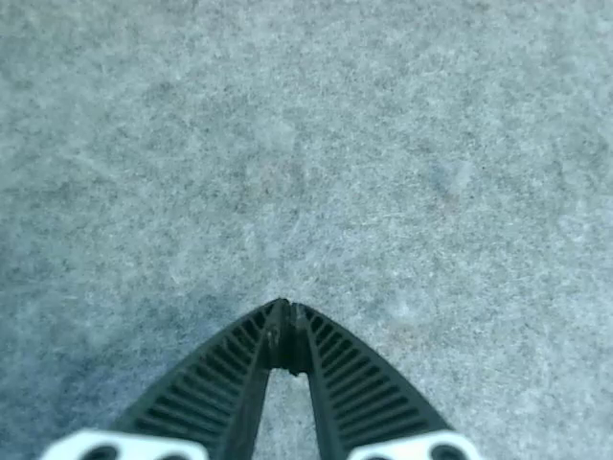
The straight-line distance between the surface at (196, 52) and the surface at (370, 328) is 5.4 inches.
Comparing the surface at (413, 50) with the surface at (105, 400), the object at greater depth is the surface at (413, 50).
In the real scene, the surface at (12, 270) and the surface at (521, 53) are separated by 9.0 inches, point to point.
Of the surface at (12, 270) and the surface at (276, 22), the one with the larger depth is the surface at (276, 22).
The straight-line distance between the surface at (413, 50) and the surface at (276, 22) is 2.5 inches.
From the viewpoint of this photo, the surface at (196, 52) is 7.4 inches away.
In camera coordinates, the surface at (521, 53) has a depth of 7.9 inches.
